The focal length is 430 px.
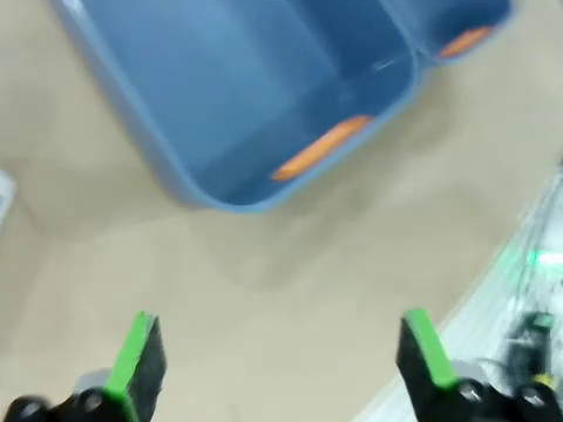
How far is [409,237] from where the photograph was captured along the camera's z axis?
406mm

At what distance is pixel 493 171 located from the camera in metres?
0.468

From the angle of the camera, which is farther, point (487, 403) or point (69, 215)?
point (69, 215)

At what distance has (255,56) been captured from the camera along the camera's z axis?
13.42 inches

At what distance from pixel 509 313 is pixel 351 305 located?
0.488 metres

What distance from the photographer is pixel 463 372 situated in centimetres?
10.3

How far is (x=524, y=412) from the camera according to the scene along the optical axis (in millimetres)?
83

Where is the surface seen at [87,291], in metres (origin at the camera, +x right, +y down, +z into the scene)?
(-0.141, 0.059, 0.284)

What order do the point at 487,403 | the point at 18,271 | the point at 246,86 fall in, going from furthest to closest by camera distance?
the point at 246,86 > the point at 18,271 > the point at 487,403

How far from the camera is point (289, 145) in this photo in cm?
34.8

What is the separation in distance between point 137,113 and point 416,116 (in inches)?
11.95

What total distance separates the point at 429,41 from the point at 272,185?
0.294m

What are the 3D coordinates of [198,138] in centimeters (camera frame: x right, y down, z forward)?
(-6.3, -5.5, 31.7)

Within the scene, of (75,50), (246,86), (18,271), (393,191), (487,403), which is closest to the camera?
(487,403)

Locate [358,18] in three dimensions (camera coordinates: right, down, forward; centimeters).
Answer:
(6.3, -15.5, 31.4)

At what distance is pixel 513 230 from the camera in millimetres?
478

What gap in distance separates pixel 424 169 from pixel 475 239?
10.9 centimetres

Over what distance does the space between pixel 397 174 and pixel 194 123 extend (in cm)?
20.2

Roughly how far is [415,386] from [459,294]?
35.5 cm

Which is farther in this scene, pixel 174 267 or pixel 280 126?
pixel 280 126

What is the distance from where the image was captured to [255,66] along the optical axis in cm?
34.0

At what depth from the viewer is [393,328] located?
0.392 meters
